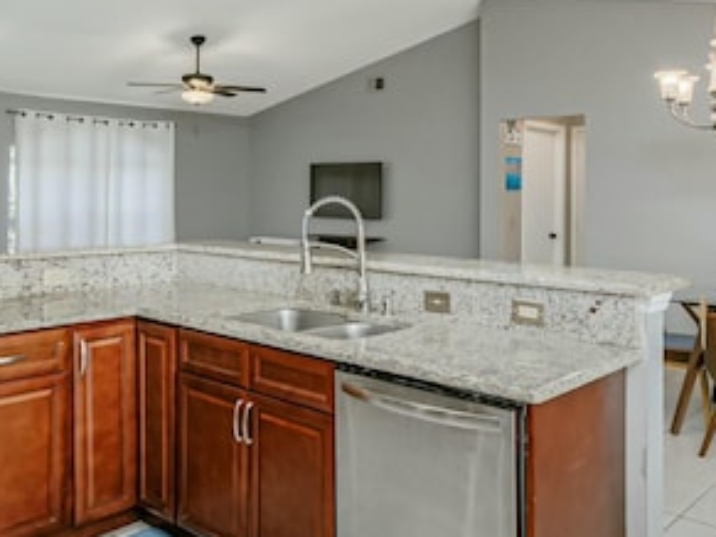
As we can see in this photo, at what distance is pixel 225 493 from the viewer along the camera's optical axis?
2.60 metres

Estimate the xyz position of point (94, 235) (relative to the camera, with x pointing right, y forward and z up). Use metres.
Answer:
(-2.82, 7.88, 0.38)

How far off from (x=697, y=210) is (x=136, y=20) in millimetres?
4531

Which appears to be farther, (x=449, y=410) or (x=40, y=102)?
(x=40, y=102)

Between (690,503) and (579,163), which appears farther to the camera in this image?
(579,163)

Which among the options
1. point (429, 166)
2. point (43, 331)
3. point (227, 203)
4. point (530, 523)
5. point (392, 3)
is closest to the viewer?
point (530, 523)

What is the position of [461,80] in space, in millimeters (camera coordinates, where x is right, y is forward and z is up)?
(1009, 7128, 1858)

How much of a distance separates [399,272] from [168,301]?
0.96 meters

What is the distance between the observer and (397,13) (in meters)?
6.57

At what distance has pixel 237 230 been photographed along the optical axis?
933cm

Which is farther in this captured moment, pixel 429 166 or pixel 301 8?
pixel 429 166

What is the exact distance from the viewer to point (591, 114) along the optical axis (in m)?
5.81

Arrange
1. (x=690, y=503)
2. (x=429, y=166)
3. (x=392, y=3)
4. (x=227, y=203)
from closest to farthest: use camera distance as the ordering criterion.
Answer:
(x=690, y=503), (x=392, y=3), (x=429, y=166), (x=227, y=203)

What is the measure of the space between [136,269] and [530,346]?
2.11 metres

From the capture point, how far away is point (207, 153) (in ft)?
29.0

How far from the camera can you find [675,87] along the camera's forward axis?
4151mm

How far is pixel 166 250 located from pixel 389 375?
6.60ft

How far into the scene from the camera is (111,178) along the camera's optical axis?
26.1 feet

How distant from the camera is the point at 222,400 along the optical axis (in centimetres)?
257

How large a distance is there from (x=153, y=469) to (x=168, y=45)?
459 cm

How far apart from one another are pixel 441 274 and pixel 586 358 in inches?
26.7

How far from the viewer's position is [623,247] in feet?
18.9

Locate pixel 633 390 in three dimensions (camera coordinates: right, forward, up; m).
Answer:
(0.80, 2.23, -0.34)
